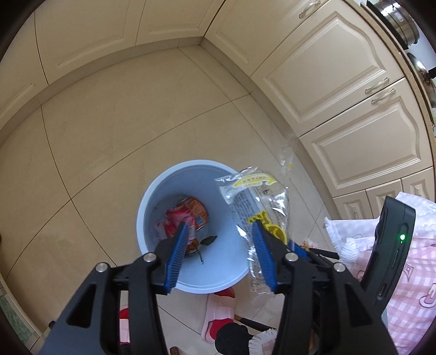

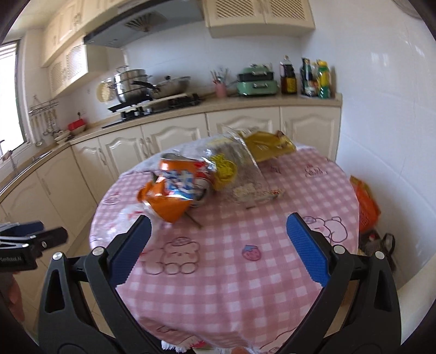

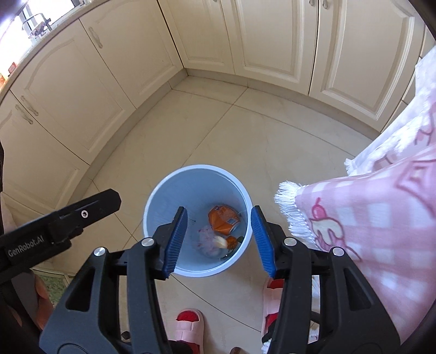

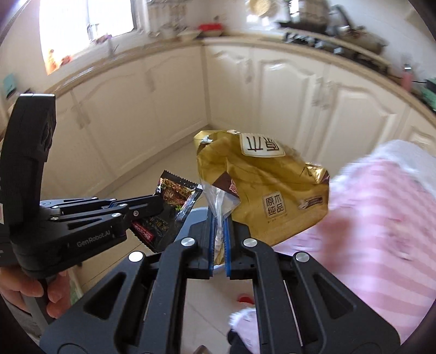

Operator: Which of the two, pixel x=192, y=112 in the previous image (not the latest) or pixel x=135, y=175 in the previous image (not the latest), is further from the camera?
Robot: pixel x=192, y=112 in the previous image (not the latest)
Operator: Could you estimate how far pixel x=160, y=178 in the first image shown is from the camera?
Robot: approx. 26.5 cm
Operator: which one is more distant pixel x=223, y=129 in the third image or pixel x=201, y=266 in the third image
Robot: pixel x=223, y=129 in the third image
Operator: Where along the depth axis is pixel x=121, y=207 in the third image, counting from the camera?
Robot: approx. 66.8 cm
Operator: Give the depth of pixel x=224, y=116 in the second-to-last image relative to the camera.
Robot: approx. 80.0 cm
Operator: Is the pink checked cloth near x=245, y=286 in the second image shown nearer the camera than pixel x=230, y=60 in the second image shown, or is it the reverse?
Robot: the pink checked cloth near x=245, y=286 in the second image shown
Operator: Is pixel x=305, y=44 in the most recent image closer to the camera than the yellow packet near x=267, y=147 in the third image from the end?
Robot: no
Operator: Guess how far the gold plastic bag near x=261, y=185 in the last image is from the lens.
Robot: approx. 12.8 cm
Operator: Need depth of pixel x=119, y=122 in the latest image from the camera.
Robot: approx. 83.0 cm
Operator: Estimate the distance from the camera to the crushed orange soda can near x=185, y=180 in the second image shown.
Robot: approx. 22.8 cm
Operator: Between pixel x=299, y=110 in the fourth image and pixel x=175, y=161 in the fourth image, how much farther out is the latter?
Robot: approx. 46.3 cm
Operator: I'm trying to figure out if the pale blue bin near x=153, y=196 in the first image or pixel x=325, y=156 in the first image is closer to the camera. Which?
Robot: the pale blue bin near x=153, y=196 in the first image
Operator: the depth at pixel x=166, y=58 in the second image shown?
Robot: approx. 119.3 cm
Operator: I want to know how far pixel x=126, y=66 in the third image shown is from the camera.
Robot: approx. 67.6 cm
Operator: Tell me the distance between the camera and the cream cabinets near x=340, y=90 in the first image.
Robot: approx. 47.7 cm
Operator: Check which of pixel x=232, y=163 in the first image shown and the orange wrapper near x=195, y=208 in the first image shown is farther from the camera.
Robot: pixel x=232, y=163 in the first image shown
